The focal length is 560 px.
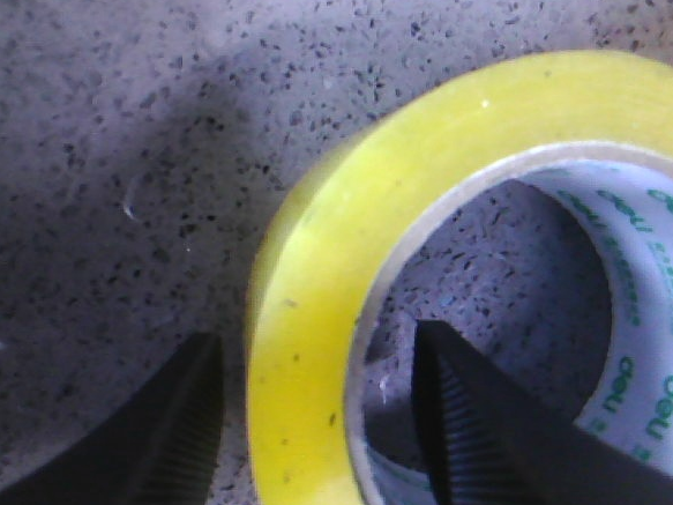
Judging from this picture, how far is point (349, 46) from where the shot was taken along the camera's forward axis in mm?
139

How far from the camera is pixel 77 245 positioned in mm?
131

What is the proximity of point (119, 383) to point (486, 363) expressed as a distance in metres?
0.085

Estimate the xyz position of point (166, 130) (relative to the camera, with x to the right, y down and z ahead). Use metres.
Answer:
(-0.041, -0.029, 0.134)

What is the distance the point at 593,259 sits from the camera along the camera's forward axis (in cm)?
14.9

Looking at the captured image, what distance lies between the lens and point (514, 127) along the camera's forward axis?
9.2cm

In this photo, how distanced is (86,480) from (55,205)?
3.11 inches

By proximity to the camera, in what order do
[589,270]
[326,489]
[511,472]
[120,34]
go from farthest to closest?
[589,270] > [120,34] > [326,489] > [511,472]

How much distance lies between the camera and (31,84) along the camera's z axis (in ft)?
0.417

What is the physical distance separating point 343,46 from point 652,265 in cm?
8.9

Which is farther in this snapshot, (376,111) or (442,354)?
(376,111)

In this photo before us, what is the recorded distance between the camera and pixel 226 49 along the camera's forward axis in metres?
0.135

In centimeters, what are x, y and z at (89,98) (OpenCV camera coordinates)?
(-5.7, -3.6, 13.0)

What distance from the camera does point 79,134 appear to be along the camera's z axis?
13.1cm

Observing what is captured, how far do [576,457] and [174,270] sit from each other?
96mm

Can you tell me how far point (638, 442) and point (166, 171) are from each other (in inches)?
5.05

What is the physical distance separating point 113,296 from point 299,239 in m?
0.066

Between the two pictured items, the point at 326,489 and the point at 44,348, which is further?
the point at 44,348

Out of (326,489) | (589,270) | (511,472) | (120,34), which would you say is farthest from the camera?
(589,270)

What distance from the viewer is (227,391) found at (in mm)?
139

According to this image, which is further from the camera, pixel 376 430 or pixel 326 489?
pixel 376 430

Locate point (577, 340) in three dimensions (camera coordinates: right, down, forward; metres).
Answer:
(0.063, 0.023, 0.151)

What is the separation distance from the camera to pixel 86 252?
132 millimetres
